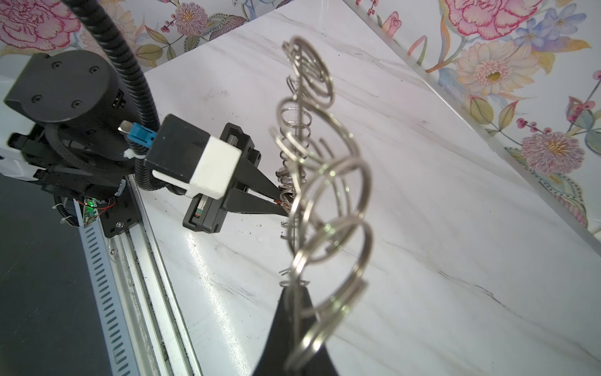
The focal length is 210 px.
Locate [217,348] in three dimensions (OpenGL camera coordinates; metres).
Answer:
(-0.128, -0.273, -0.359)

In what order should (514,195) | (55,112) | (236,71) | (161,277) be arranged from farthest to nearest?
(236,71), (514,195), (161,277), (55,112)

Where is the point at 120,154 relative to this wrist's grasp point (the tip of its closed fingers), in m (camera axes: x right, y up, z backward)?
(-0.141, 0.068, -0.079)

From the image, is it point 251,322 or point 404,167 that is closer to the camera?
point 251,322

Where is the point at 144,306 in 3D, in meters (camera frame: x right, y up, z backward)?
(-0.269, -0.219, -0.383)

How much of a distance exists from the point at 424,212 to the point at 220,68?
580 millimetres

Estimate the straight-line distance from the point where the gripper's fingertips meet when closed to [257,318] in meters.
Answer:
0.34

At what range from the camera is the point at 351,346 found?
35.5 centimetres

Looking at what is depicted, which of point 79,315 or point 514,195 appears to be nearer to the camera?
point 79,315

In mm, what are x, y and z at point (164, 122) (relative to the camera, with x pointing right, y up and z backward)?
(-70, 28, -116)

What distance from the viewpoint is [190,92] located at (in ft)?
1.75

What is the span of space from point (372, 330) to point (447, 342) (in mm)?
124

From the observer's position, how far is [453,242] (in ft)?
1.32

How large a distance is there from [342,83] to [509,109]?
0.36 metres

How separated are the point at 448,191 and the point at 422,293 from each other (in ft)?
0.65

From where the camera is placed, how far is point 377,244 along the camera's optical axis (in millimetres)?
406

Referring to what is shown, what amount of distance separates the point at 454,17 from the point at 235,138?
557mm

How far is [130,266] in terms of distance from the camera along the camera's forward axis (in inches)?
15.94

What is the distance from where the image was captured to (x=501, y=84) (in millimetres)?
440

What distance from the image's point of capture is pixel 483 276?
0.38m

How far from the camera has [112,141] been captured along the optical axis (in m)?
0.16

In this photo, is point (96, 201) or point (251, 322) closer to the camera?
point (251, 322)

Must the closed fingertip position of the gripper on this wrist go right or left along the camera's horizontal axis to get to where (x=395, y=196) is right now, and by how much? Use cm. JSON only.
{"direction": "right", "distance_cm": 21.3}

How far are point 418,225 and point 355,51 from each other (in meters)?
0.44

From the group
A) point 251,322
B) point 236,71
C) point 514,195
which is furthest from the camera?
point 236,71

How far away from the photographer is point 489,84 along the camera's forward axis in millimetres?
460

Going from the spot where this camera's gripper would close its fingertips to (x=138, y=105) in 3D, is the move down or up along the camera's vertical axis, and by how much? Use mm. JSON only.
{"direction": "up", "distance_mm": 94}
